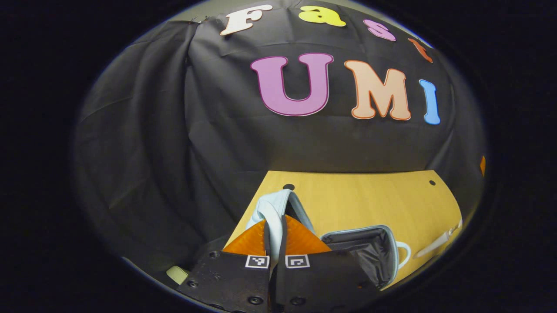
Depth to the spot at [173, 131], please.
48 centimetres

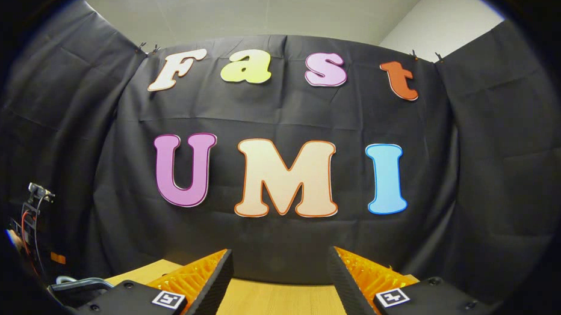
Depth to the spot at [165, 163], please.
67 centimetres

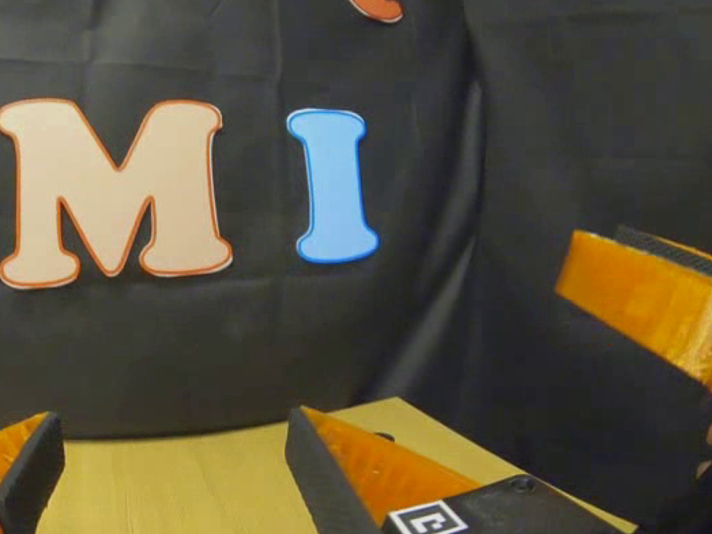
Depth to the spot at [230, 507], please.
48 centimetres

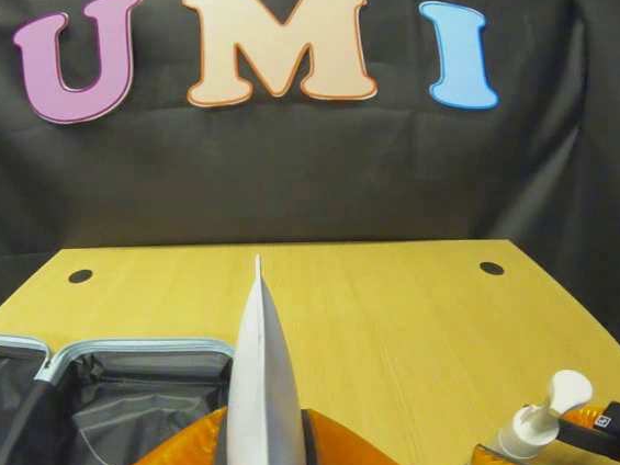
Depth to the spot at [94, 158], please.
58 centimetres

